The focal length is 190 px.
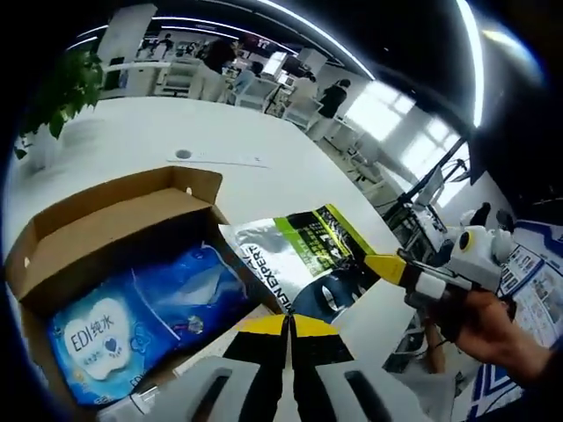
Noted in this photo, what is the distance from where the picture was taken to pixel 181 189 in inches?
10.00

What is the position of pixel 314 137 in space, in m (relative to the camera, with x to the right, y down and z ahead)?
(0.482, -1.793, 3.329)

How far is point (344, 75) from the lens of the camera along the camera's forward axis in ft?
11.831

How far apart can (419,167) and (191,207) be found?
13.735 feet

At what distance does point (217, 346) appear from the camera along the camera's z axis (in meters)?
0.130

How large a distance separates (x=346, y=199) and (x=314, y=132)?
3.142 metres

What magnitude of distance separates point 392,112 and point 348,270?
4.583 m

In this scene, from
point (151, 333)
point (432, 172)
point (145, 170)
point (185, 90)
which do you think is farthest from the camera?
point (185, 90)

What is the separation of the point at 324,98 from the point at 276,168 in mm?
3045

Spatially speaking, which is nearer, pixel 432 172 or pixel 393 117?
pixel 432 172

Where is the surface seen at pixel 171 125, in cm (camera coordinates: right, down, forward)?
(-37.1, -32.2, 42.3)

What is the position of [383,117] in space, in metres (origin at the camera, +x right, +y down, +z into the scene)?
(2.145, -2.562, 3.319)

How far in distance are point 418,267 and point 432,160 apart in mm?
4121

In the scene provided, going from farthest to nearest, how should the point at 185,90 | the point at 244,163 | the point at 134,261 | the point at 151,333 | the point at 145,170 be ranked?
the point at 185,90 → the point at 244,163 → the point at 145,170 → the point at 134,261 → the point at 151,333

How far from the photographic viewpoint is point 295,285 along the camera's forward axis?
0.145m

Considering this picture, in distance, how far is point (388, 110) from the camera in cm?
318.8

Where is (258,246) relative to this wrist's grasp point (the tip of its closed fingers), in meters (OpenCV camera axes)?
(-0.023, -0.036, 0.023)

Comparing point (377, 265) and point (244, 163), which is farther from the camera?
point (244, 163)

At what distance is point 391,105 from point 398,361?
4.662 meters

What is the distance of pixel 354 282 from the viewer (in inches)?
6.85

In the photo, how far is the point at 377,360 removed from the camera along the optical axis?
0.261 metres

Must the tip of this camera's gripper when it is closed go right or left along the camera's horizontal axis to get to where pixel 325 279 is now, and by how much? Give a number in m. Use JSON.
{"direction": "right", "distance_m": 0.036}

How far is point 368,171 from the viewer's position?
252.8 cm

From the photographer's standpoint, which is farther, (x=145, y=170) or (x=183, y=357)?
(x=145, y=170)

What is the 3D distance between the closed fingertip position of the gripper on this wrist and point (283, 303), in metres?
0.006

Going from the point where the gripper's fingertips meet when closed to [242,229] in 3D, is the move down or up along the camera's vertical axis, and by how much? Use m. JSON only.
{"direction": "up", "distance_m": 0.049}

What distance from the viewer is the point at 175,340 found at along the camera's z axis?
0.428 ft
